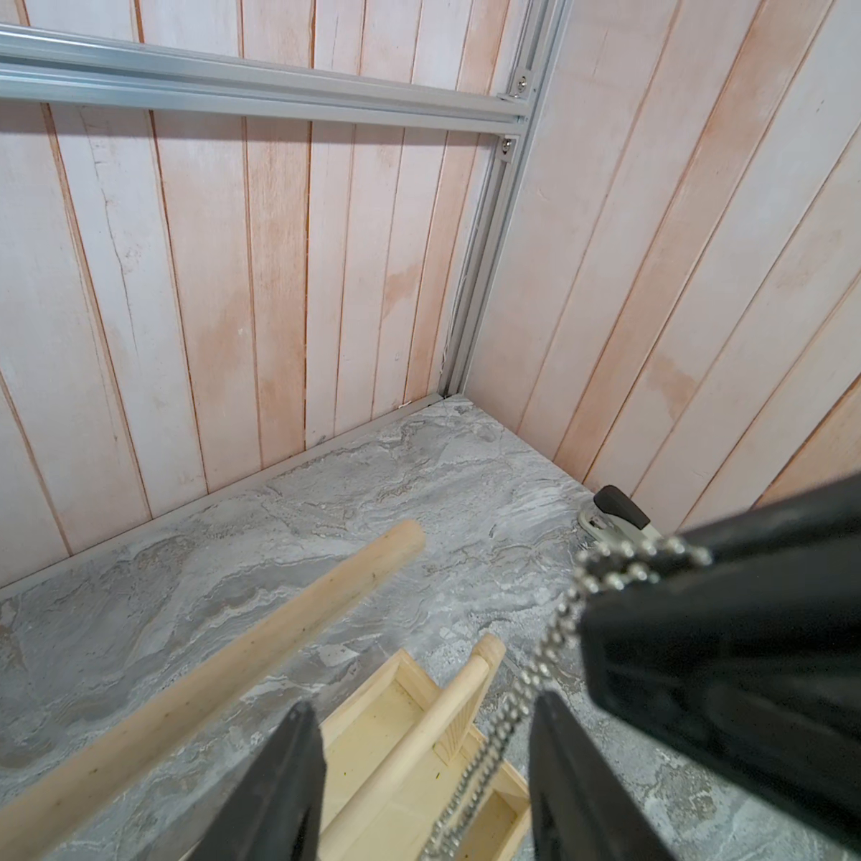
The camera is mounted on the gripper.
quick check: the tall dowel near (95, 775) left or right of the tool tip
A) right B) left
B) left

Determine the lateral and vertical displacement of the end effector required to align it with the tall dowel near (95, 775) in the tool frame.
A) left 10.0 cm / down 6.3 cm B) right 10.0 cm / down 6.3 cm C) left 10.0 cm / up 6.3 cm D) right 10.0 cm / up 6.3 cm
A) left 10.0 cm / down 6.3 cm

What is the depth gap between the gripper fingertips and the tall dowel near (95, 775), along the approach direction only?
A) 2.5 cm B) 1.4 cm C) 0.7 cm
A) 2.5 cm

